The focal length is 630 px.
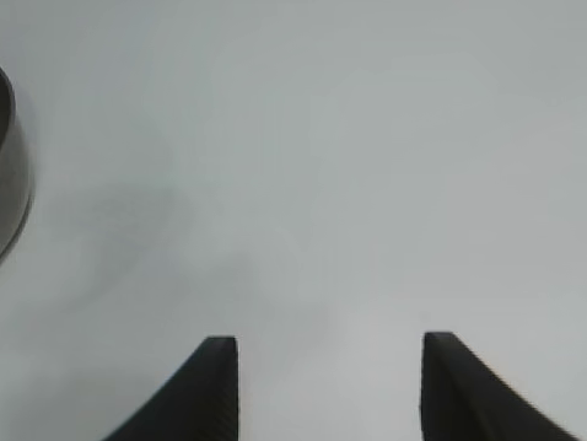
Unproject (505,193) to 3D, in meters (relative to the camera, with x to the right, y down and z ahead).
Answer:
(0.128, -0.016, 0.378)

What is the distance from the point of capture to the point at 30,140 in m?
0.437

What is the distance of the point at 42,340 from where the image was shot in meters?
0.346

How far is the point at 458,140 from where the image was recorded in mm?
407

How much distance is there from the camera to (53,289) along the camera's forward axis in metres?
0.365

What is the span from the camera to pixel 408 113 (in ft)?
1.395

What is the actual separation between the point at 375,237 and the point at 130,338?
0.147 m

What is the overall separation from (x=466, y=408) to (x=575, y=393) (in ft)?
0.806

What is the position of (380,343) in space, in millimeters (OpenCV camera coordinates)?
(45, 64, 327)

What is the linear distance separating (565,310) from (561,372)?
0.118 ft

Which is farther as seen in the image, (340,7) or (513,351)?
(340,7)

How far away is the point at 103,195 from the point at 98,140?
0.051 meters

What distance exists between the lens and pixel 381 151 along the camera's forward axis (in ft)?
1.335

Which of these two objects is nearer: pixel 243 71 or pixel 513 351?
pixel 513 351

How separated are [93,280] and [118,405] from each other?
0.078 m

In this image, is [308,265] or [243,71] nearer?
[308,265]

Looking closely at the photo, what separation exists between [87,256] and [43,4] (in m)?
0.268

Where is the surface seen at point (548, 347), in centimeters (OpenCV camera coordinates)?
(12.9, 6.4, 31.7)

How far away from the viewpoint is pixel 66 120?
447 mm

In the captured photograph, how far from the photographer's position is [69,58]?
1.601ft

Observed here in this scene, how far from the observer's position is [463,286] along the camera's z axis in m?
0.343
